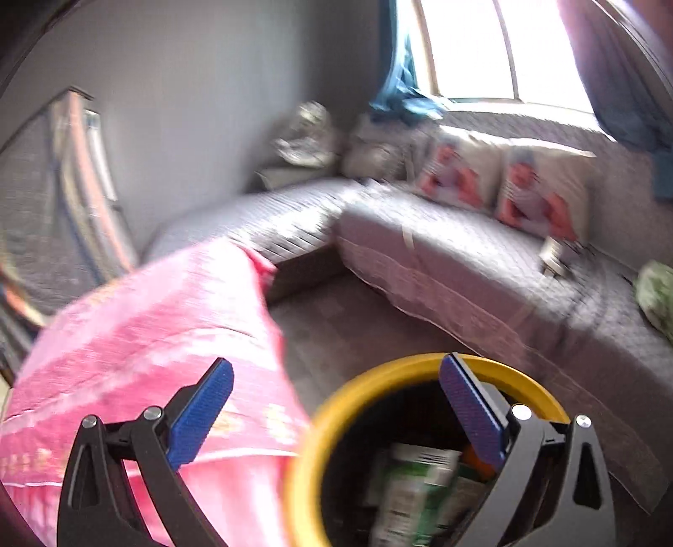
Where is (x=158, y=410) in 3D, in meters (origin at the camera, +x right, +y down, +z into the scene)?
(-0.059, 0.041, 0.064)

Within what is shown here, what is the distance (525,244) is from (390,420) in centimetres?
72.3

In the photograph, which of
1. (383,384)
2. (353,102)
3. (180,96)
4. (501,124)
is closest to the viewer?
(383,384)

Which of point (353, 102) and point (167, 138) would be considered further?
point (353, 102)

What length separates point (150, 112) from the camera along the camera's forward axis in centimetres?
116.3

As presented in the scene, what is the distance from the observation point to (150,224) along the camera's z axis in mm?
1547

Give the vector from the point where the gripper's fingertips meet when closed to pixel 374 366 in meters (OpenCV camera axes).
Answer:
(0.139, 0.258, 0.777)

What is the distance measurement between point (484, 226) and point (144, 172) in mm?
2093

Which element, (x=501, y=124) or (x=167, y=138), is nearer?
(x=501, y=124)

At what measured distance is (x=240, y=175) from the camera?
5.802ft

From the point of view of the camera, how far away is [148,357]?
0.891 feet

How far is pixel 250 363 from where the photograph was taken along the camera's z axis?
31.9cm

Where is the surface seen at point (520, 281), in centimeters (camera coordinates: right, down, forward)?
(43.0, -1.0, 49.5)

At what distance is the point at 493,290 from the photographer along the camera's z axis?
0.534m

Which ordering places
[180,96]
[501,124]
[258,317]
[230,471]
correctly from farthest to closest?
[180,96] → [501,124] → [258,317] → [230,471]

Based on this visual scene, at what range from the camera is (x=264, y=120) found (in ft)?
5.397

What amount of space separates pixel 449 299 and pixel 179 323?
0.646m

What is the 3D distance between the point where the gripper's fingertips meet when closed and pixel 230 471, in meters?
0.155

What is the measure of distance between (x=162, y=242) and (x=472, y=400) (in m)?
1.476

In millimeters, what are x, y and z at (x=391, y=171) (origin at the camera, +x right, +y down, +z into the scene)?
(320, -669, 1386)

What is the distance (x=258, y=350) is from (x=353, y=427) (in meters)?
0.188

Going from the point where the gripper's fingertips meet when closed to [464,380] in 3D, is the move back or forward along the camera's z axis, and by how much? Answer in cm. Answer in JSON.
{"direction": "back", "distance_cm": 4.2}

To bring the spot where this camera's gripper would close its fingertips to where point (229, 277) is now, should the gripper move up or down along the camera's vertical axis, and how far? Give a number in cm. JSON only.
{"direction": "up", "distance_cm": 5.2}

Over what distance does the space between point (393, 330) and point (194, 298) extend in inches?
32.39

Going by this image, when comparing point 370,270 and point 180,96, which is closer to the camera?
point 370,270

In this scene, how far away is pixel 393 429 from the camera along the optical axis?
0.855 feet

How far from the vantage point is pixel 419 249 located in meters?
0.737
